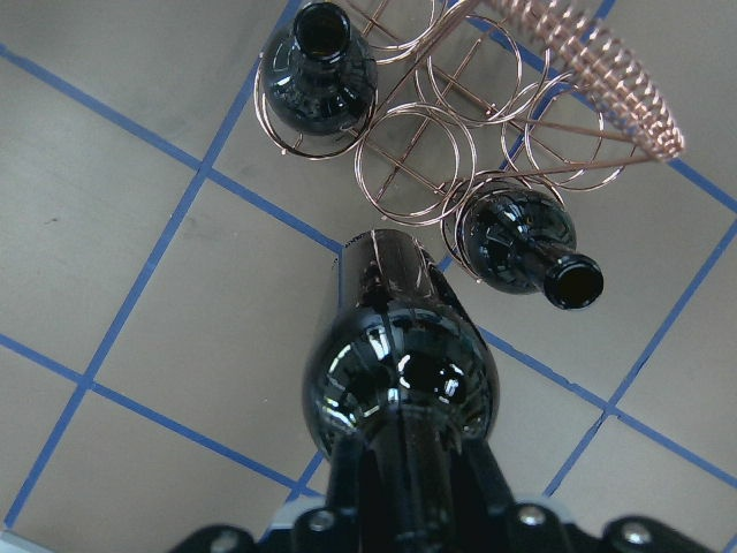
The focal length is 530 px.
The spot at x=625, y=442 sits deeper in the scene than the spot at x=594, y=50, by 40.2 cm.
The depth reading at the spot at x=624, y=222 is 52.2 cm.
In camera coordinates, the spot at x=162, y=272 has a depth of 50.2 cm.
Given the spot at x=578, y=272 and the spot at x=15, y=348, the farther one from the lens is the spot at x=15, y=348.
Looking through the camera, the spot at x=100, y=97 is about 46.5 cm away.
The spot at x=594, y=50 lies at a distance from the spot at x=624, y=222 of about 39.0 cm.
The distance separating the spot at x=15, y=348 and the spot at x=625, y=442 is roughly 63.1 cm.
